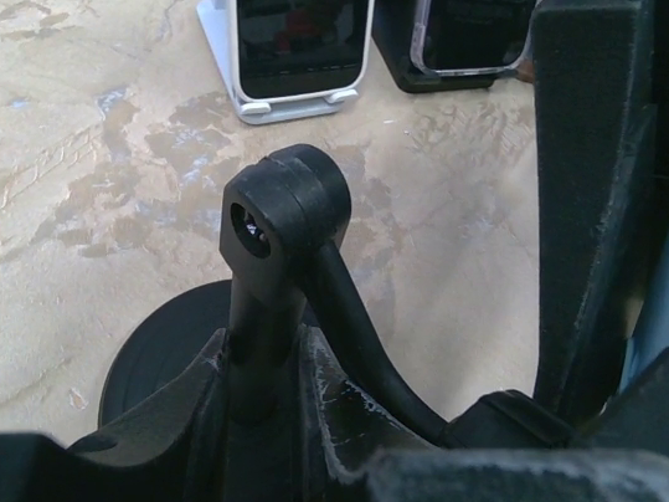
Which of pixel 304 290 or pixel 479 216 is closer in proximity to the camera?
pixel 304 290

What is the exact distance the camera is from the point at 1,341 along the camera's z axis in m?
0.209

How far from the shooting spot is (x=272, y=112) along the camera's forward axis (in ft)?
0.957

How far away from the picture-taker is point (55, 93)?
0.284 m

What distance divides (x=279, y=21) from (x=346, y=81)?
5.2 centimetres

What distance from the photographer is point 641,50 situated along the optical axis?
0.353ft

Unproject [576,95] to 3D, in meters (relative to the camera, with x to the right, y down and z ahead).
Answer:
(0.050, -0.032, 0.113)

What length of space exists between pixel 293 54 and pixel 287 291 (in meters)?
0.198

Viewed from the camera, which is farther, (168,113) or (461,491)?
(168,113)

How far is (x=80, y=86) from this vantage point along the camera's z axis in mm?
290

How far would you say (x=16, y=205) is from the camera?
24.3 centimetres

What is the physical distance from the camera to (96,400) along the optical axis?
205 mm

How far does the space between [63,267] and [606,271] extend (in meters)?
0.212

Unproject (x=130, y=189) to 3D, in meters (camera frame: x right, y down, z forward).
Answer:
(-0.102, -0.031, 0.260)

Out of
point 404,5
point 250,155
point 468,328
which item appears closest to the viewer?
point 468,328

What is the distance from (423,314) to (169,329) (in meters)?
0.116

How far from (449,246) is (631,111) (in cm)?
17.1

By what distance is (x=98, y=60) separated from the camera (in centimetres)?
30.3

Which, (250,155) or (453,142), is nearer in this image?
(250,155)

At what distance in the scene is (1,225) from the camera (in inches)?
9.29

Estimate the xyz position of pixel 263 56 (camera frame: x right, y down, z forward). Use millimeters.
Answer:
(-36, -98, 266)

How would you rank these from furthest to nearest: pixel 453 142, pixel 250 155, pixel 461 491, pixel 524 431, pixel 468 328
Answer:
pixel 453 142
pixel 250 155
pixel 468 328
pixel 524 431
pixel 461 491

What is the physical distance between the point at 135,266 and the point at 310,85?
0.132 metres
